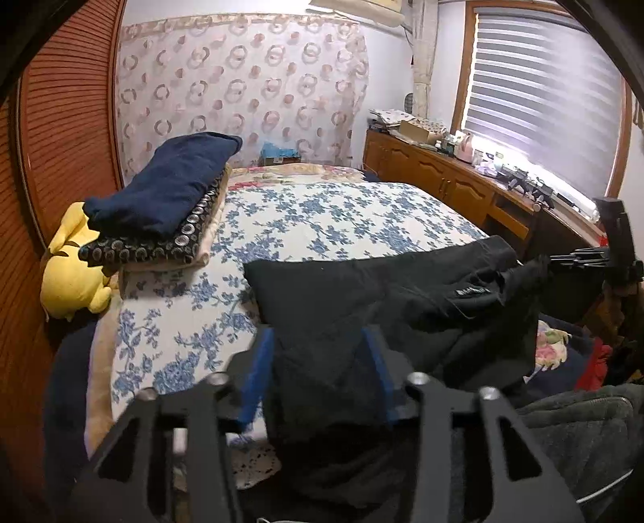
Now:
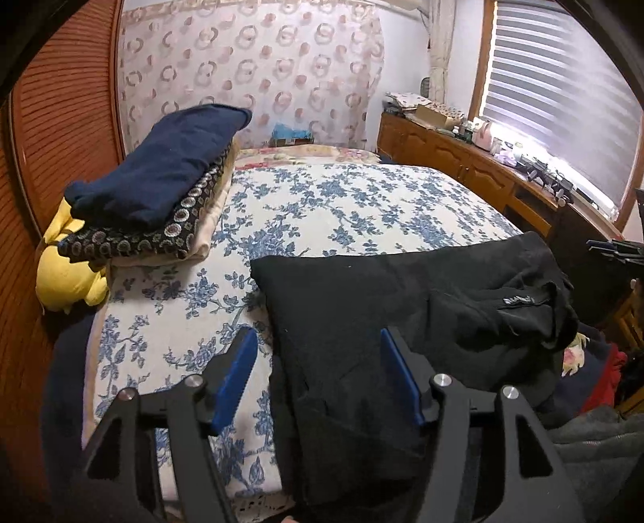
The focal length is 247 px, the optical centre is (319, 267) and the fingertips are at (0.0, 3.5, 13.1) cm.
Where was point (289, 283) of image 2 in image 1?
[273, 280]
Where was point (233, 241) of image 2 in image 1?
[229, 251]
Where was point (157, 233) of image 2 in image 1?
[169, 242]
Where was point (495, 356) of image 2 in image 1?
[449, 338]
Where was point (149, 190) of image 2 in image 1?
[160, 207]
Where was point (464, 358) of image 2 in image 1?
[415, 336]
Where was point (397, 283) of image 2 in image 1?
[362, 281]
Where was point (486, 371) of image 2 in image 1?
[441, 350]
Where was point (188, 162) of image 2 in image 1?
[191, 185]
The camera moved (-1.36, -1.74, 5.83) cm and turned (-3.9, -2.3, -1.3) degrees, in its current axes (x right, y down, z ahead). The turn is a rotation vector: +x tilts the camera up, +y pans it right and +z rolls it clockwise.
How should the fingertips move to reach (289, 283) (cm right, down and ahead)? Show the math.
Match in image 1: (273, 280)
Lens distortion: small
With the camera's turn undone = (273, 280) rotated by (3.9, 2.3, 1.3) degrees = (283, 262)
Shift in y = 262 - 283 = -21 px
Pixels from centre = 262 - 267 = -5 px
Depth = (focal length * move down - pixels from centre * move ahead) / shift = (247 * (-1.74) - (-5) * 5.83) / (-21) = (-429.78 - (-29.15)) / (-21) = -400.63 / (-21) = 19.1 cm
Right of the camera = (x - centre x) * depth / focal length = (289 - 319) * 19.1 / 247 = -2.3 cm
Down from the camera = (y - centre y) * depth / focal length = (283 - 267) * 19.1 / 247 = 1.2 cm
From the fingertips = (right, down, depth) - fingertips = (-2.3, 1.2, 19.1) - (0.0, 3.5, 13.1) = (-2.3, -2.3, 6.0) cm
Would the fingertips close on that exact spot? no
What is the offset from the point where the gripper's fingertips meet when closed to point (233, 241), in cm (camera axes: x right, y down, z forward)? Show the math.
Match in image 1: (229, 251)
Lens distortion: small
With the camera's turn undone = (229, 251) rotated by (3.9, 2.3, 1.3) degrees = (240, 232)
Shift in y = 232 - 241 = -9 px, too small to triangulate
Depth by eye ≈ 27.1 cm
Right of the camera ≈ -9.9 cm
Down from the camera ≈ -2.9 cm
From the fingertips = (right, down, depth) - fingertips = (-9.9, -2.9, 27.1) - (0.0, 3.5, 13.1) = (-9.9, -6.4, 14.0) cm
Would the fingertips close on that exact spot? no
